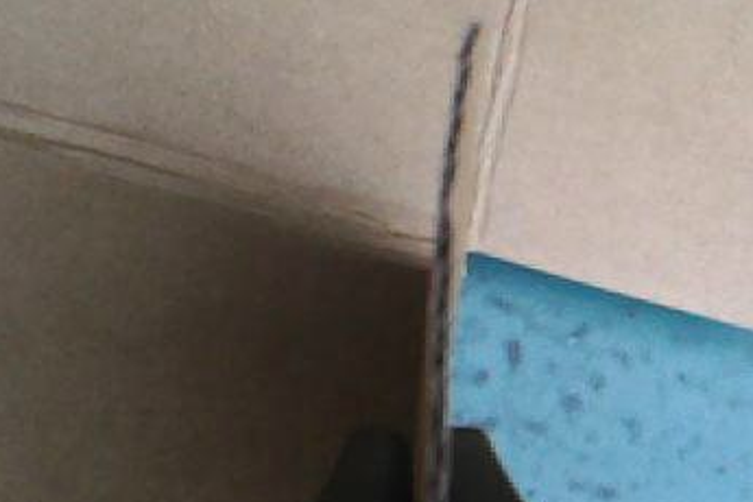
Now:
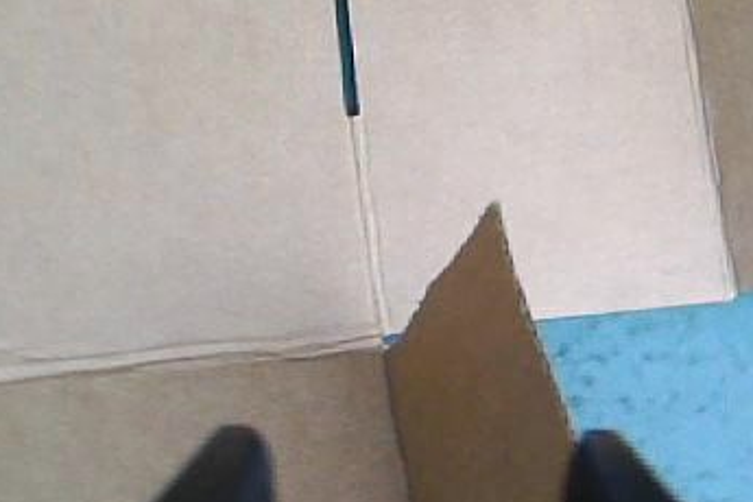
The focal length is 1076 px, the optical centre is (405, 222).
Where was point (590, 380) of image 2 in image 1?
[599, 382]
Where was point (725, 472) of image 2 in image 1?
out of view
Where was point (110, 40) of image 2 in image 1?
out of view
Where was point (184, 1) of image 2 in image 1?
out of view
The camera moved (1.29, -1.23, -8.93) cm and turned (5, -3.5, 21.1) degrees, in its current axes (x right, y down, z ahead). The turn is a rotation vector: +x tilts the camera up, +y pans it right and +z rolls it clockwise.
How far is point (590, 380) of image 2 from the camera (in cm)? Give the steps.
In image 1: (599, 382)
Lens distortion: small
With the camera's turn undone = (599, 382) rotated by (-5, 3.5, -21.1) degrees = (733, 385)
Disparity in x = 733 - 590 = 143 px
Pixels from centre = 733 - 405 = 328 px
Depth = (focal length * move right - pixels from centre * move ahead) / disparity = (1076 * 1.29 - 328 * (-8.93)) / 143 = (1388.04 - (-2929.04)) / 143 = 4317.08 / 143 = 30.2 cm
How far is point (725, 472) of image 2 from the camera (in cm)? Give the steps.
In image 1: out of view, so can't triangulate
Estimated depth ≈ 30.4 cm
